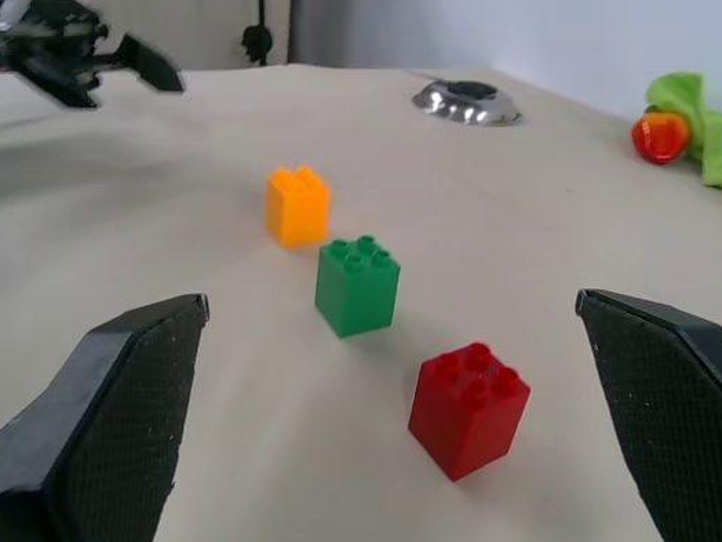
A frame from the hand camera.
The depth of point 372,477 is 21 cm.
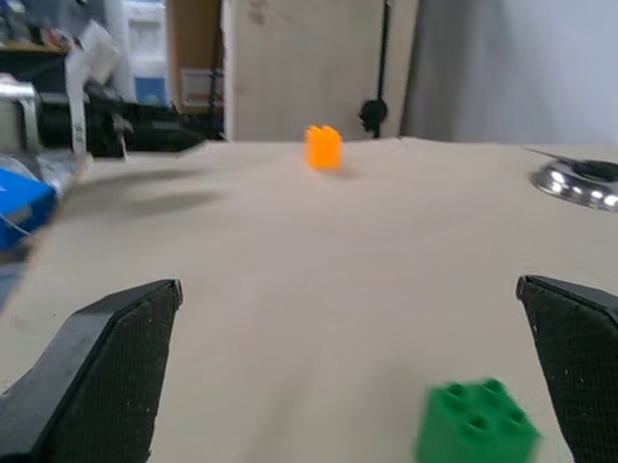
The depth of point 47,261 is 36 cm.
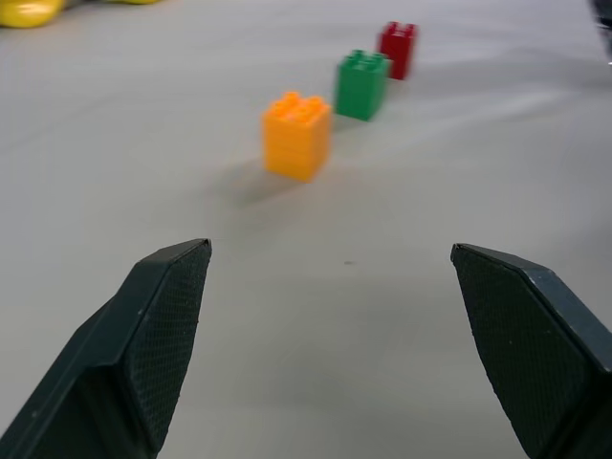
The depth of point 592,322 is 6 cm.
